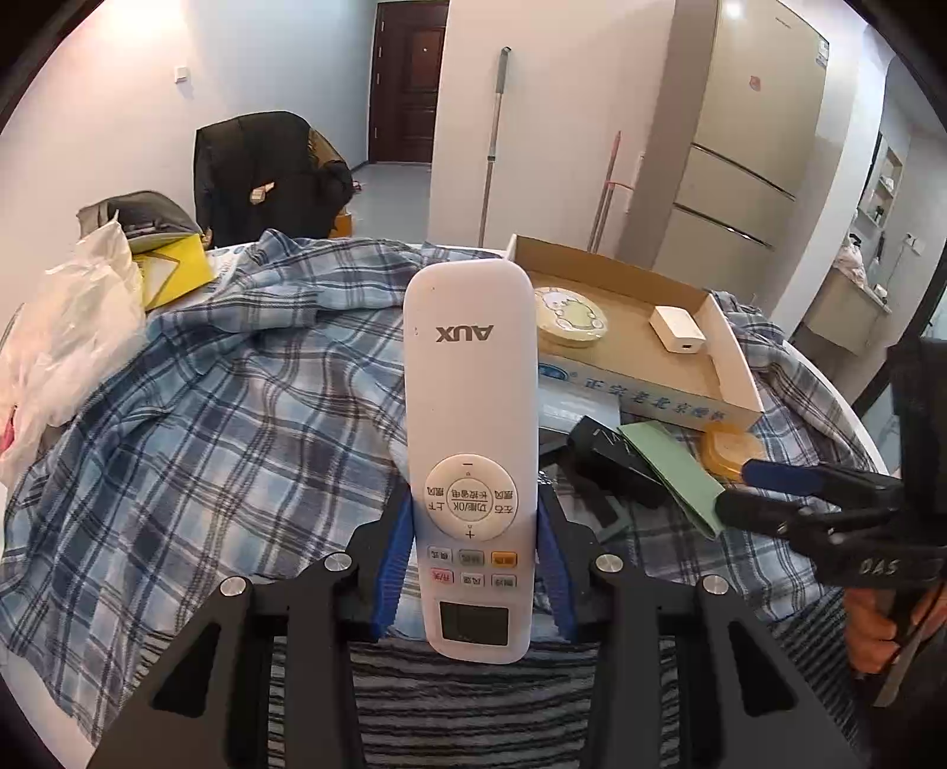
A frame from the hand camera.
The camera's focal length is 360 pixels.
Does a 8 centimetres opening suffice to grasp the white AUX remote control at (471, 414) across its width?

yes

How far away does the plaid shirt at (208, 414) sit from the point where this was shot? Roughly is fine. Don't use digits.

twenty-one centimetres

